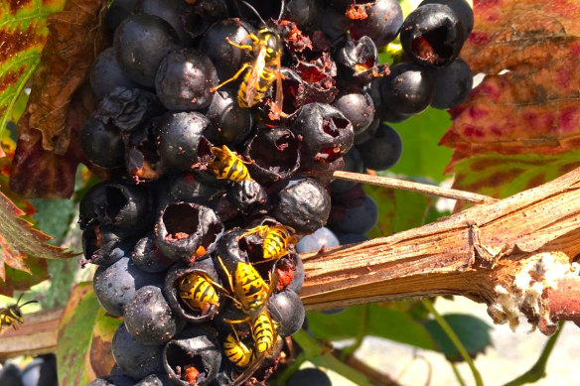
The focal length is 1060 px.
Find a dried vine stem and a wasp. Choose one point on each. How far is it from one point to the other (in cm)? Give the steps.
Dried vine stem: at (412, 187), depth ≈ 24.0 cm
Wasp: at (249, 287), depth ≈ 22.1 cm
Offset in the image plane ≈ 4.2 cm
Depth offset = 24.0 − 22.1 = 1.9 cm
Straight-line distance = √(offset in the image plane² + depth offset²) = √(4.2² + 1.9²) = 4.6 cm
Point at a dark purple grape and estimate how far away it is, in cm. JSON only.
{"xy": [117, 207], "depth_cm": 23.7}
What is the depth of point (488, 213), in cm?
23.2
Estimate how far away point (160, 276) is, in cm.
23.4
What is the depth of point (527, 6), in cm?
28.4
